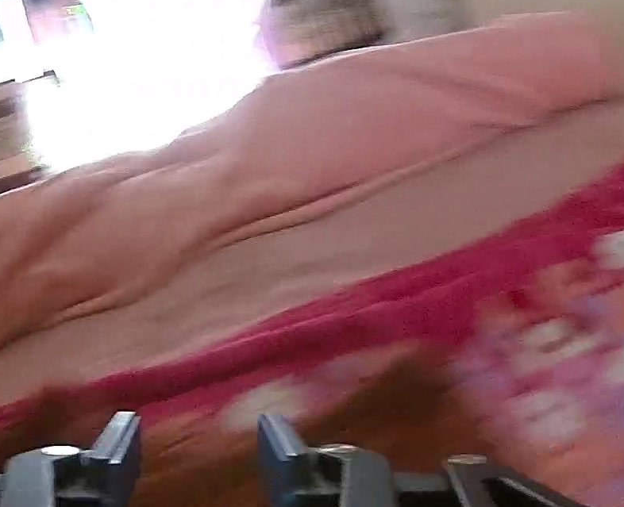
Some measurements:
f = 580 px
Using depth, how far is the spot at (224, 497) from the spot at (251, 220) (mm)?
517
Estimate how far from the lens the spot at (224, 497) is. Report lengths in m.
0.27
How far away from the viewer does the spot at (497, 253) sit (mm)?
431
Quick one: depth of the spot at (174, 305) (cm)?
65
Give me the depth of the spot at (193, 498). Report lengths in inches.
11
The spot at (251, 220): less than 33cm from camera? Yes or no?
no
